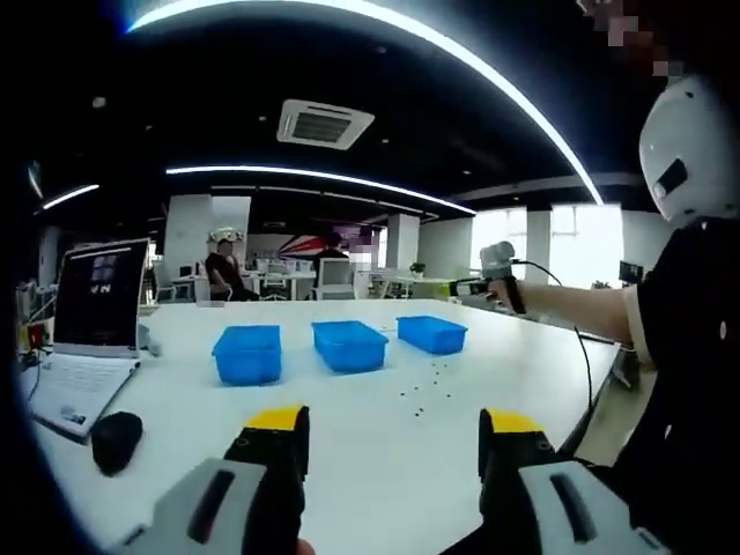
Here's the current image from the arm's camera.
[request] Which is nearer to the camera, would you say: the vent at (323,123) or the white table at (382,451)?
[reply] the white table
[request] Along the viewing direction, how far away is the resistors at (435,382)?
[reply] approx. 0.40 metres
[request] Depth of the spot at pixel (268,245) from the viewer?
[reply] approx. 4.43 metres
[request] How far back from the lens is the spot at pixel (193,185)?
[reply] approx. 2.90 metres
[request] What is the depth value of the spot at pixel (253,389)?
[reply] approx. 0.31 metres
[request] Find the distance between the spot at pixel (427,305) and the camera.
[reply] approx. 1.21 metres
